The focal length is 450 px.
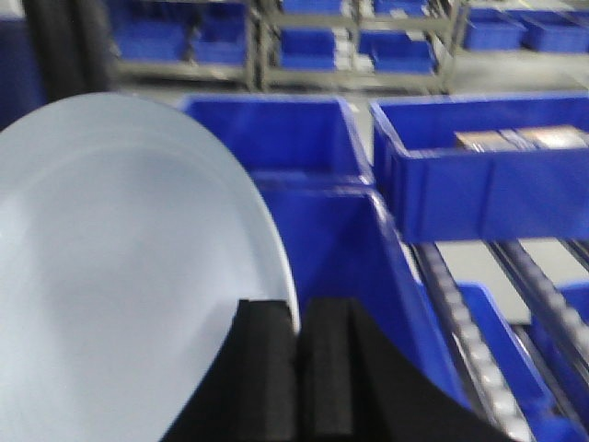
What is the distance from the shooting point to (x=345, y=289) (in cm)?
62.8

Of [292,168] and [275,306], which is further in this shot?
[292,168]

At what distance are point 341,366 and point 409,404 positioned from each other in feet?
0.07

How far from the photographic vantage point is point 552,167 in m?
0.68

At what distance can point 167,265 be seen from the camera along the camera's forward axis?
174mm

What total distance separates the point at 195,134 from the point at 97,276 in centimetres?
6.9

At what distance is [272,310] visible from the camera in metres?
0.11

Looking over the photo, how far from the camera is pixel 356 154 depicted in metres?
0.72

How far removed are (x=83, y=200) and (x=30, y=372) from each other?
0.237 feet

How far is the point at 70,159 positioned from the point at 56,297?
5.6cm

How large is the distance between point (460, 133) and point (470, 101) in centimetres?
6.5

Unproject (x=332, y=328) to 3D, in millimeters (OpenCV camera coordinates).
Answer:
(9, 27, 102)

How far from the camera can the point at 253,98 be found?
0.96 m

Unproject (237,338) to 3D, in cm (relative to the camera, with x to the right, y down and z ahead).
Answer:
(-1.2, 2.8, 9.7)

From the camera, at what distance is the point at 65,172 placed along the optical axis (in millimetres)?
181

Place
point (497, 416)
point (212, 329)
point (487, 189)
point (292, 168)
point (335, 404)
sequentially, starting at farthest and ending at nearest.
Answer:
point (292, 168), point (487, 189), point (497, 416), point (212, 329), point (335, 404)

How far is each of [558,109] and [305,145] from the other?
0.50 meters

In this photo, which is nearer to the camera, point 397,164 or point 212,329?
point 212,329

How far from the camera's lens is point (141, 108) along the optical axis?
17.9 centimetres

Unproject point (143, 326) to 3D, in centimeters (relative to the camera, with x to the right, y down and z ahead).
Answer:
(-5.8, 4.7, 17.7)

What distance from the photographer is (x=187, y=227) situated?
6.74 inches

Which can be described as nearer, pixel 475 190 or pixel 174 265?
pixel 174 265

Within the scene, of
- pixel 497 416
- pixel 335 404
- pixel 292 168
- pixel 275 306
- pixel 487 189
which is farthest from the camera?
pixel 292 168
